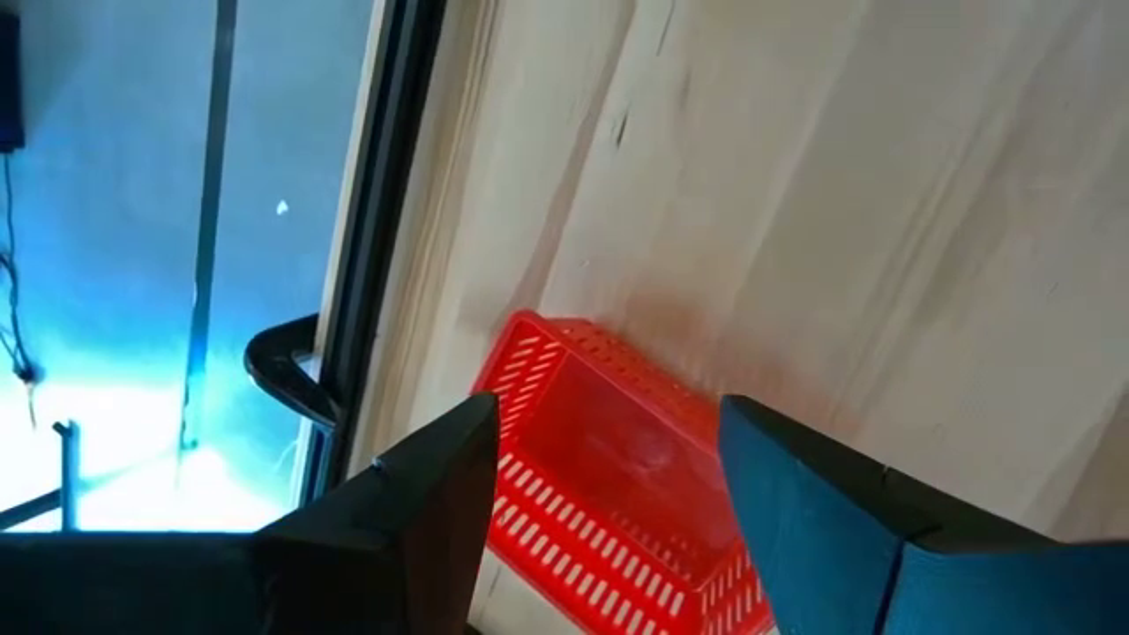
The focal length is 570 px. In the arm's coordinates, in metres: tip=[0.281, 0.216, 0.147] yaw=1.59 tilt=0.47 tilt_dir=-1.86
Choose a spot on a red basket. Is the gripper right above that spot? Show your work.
Red basket: pixel (613, 528)
Going straight down, the gripper lands at: (753, 298)
Error right in the image ≈ -0.063 m
Error up in the image ≈ -0.127 m
Image right, in the arm's axes = (cos(yaw), sin(yaw)) = (cos(1.59), sin(1.59)) = (-0.019, 1.000)
Image up, in the arm's axes = (-sin(yaw), cos(yaw)) = (-1.000, -0.019)
Move = error right × image right + error up × image up = -0.063 × (-0.019, 1.000) + (-0.127) × (-1.000, -0.019) = (0.128, -0.061) m
Target = tip + move = (0.281, 0.216) + (0.128, -0.061) = (0.409, 0.155) m
Length of the move = √(0.128² + (-0.061)²) = 0.142 m
Lined up (within 0.02 m)? 0.142 ≥ 0.02, so no
